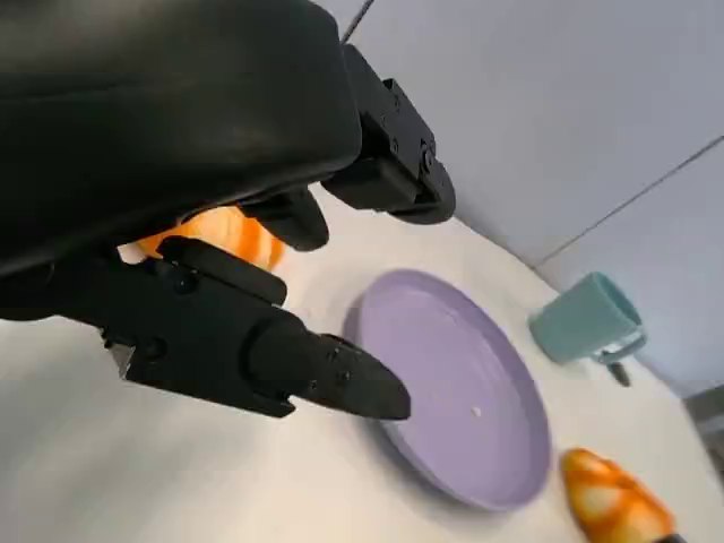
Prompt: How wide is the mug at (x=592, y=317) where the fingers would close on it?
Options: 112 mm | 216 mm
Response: 112 mm

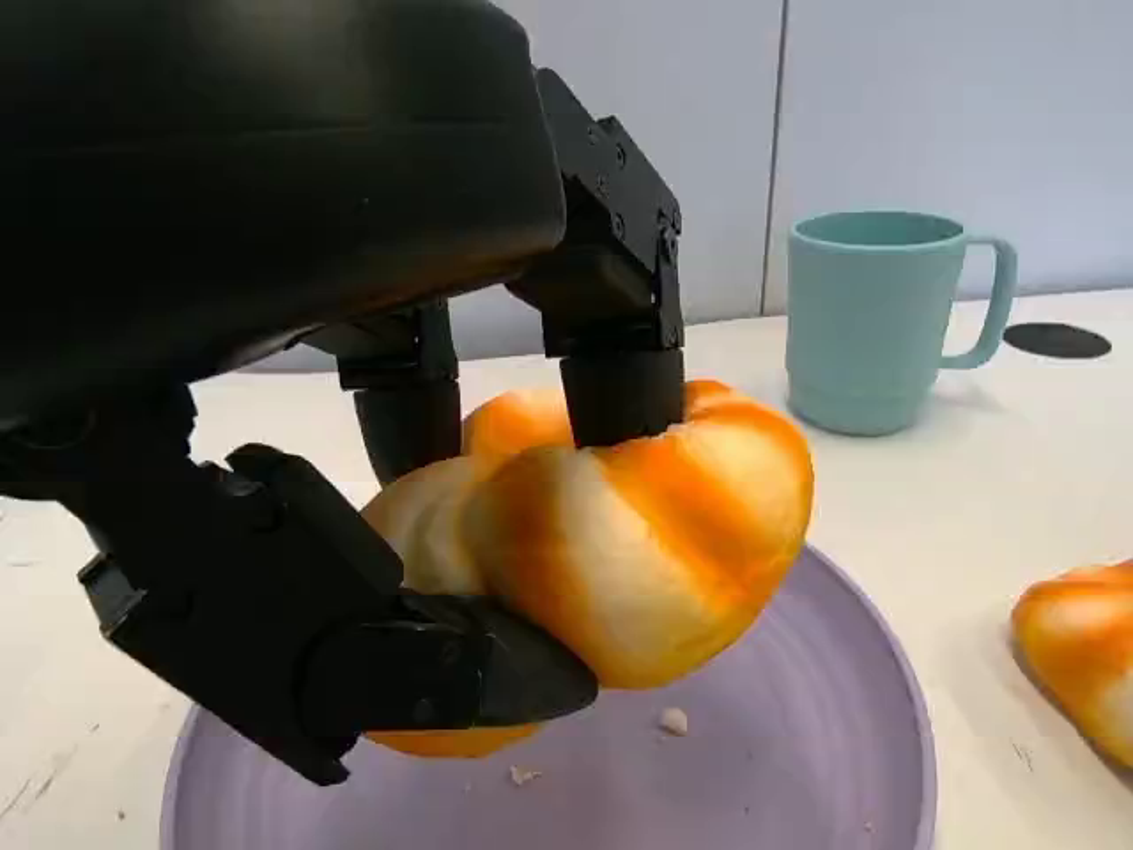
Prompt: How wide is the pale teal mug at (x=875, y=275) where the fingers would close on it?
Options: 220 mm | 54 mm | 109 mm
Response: 109 mm

